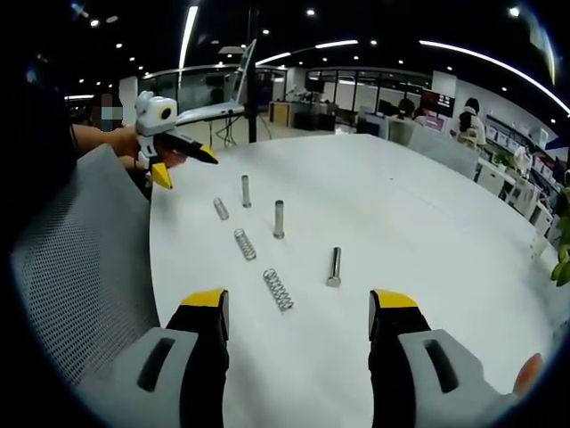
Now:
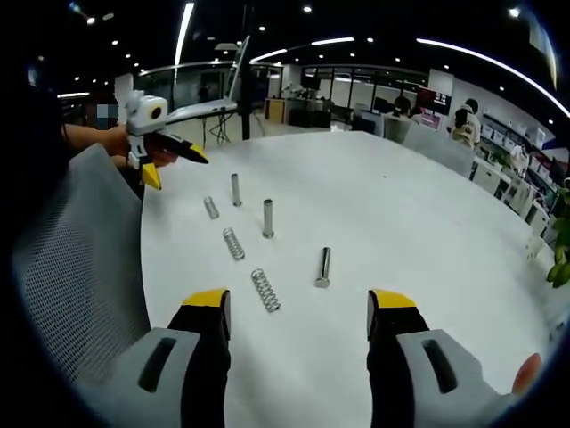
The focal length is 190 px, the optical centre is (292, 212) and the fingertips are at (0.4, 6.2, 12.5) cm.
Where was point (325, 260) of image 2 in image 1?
[336, 259]
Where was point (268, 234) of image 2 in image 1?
[279, 234]
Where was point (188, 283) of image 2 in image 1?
[198, 282]
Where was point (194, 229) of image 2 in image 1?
[204, 230]
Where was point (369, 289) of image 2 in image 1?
[371, 289]
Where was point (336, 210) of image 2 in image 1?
[344, 212]
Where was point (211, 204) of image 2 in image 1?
[221, 205]
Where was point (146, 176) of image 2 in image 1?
[156, 176]
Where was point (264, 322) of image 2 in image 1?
[276, 321]
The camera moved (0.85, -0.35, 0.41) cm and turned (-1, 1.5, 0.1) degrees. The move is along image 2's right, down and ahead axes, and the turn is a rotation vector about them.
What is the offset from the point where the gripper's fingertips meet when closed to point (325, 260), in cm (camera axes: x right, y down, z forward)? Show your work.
In image 1: (336, 259)
Lens distortion: small
With the camera's turn undone = (336, 259) rotated by (1, -1.5, -0.1) degrees = (331, 255)
Shift in x = 331 - 325 = 6 px, too small to triangulate
Estimated depth ≈ 23.4 cm
Right of the camera ≈ 4.2 cm
Down from the camera ≈ 6.2 cm
Offset = (right, down, depth) - fingertips = (4.2, 6.2, 23.4) - (0.4, 6.2, 12.5) = (3.8, 0.0, 10.9) cm
Is that point where the fingertips would close? no
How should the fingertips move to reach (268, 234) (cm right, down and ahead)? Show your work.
In image 1: (279, 234)
Lens distortion: small
With the camera's turn undone = (279, 234) rotated by (1, -1.5, -0.1) degrees = (274, 231)
Shift in x = 274 - 268 = 6 px, too small to triangulate
Estimated depth ≈ 26.8 cm
Right of the camera = (x - centre x) · depth / focal length = (268 - 292) · 26.8 / 190 = -3.4 cm
Down from the camera = (y - centre y) · depth / focal length = (234 - 212) · 26.8 / 190 = 3.1 cm
Offset = (right, down, depth) - fingertips = (-3.4, 3.1, 26.8) - (0.4, 6.2, 12.5) = (-3.8, -3.1, 14.3) cm
Is that point where the fingertips would close? no
